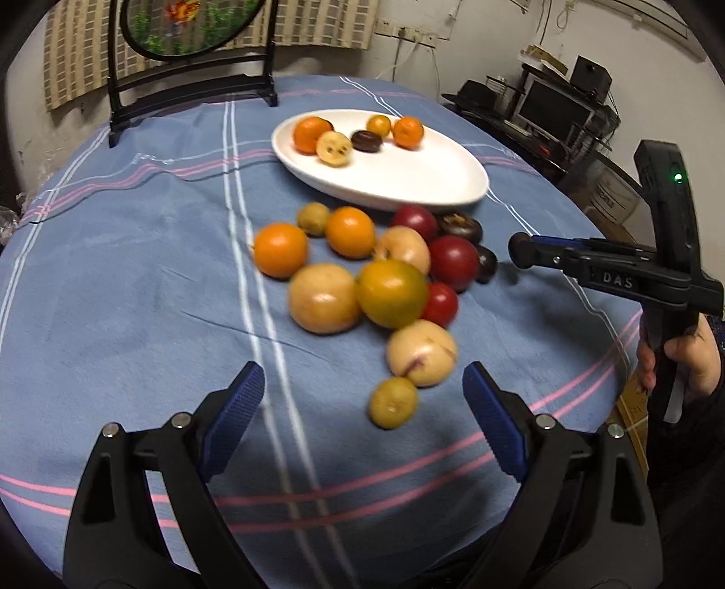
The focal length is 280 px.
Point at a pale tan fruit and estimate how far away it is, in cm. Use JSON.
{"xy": [421, 352], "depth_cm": 14.0}
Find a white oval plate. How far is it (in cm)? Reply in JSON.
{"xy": [439, 176], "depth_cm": 31.7}
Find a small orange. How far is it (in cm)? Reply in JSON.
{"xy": [306, 136], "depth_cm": 27.1}
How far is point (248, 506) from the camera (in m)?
0.089
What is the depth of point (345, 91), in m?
0.511
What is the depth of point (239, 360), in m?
0.145
